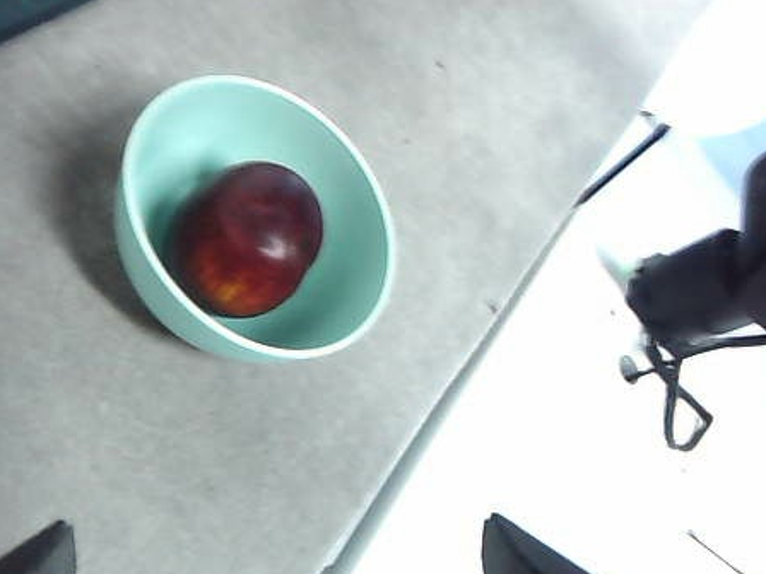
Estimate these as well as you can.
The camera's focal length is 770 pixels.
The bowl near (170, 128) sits 314mm from the camera.
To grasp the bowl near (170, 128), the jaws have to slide left.
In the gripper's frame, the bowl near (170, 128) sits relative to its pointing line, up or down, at 46mm up.
